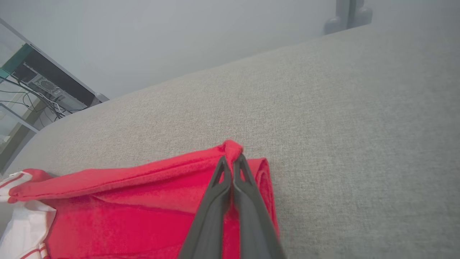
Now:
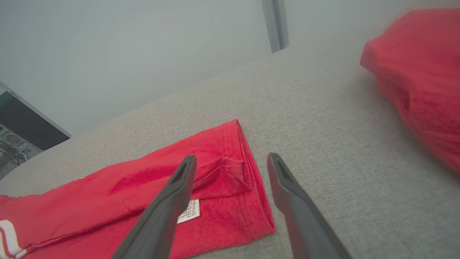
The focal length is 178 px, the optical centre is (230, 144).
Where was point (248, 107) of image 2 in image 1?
[292, 150]
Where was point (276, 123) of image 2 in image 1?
[335, 212]
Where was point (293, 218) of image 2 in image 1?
on the gripper
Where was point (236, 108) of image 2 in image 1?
[272, 146]
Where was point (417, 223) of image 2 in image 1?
out of view
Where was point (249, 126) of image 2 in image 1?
[288, 197]
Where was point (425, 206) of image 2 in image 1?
out of view
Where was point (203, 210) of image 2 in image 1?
out of view
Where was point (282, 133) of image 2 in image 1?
[341, 241]
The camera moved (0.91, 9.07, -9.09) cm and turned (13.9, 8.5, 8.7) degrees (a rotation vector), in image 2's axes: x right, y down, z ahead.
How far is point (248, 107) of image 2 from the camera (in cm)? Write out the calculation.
Same point in image 1: (292, 150)
Lens distortion: small
Corrected for the turn = (292, 150) rotated by (-13.9, -8.5, -8.7) degrees = (269, 186)
Disparity in y = 186 - 107 = 79 px
Pixels from centre = 186 - 144 = 42 px
Depth = (focal length × move down - pixels from centre × move ahead) / disparity = (178 × 9.07 - 42 × (-9.09)) / 79 = (1614.46 - (-381.78)) / 79 = 1996.24 / 79 = 25.3 cm
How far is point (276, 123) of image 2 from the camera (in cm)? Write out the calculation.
Same point in image 1: (335, 212)
Lens distortion: small
Corrected for the turn = (335, 212) rotated by (-13.9, -8.5, -8.7) degrees = (324, 243)
Disparity in y = 243 - 123 = 120 px
Pixels from centre = 243 - 144 = 99 px
Depth = (focal length × move down - pixels from centre × move ahead) / disparity = (178 × 9.07 - 99 × (-9.09)) / 120 = (1614.46 - (-899.91)) / 120 = 2514.37 / 120 = 21.0 cm
